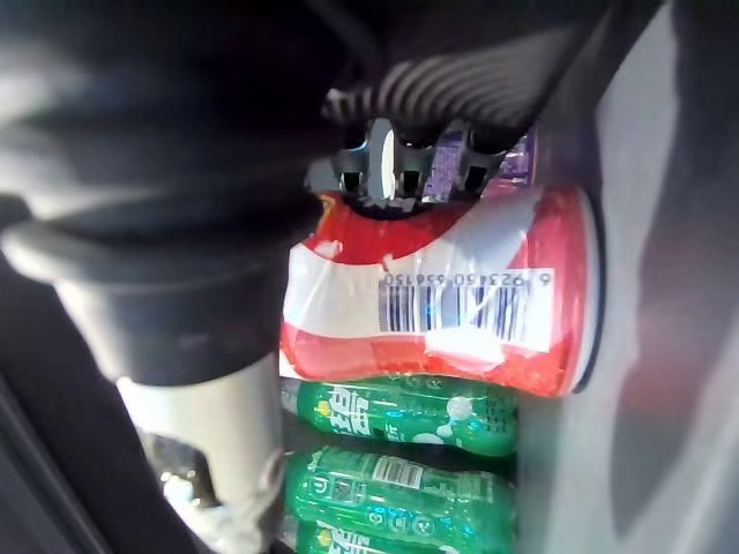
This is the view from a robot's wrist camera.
Input: Compare the depth of the surface at [241, 448] and the surface at [455, 255]; which is closer to the camera?
Output: surface at [241, 448]
Input: How far back from the lens is the surface at [360, 68] (cm)?
Output: 6.8
Input: Quick one: how much further out is the surface at [375, 470] than the surface at [277, 282] (cm)?
Output: 16.9
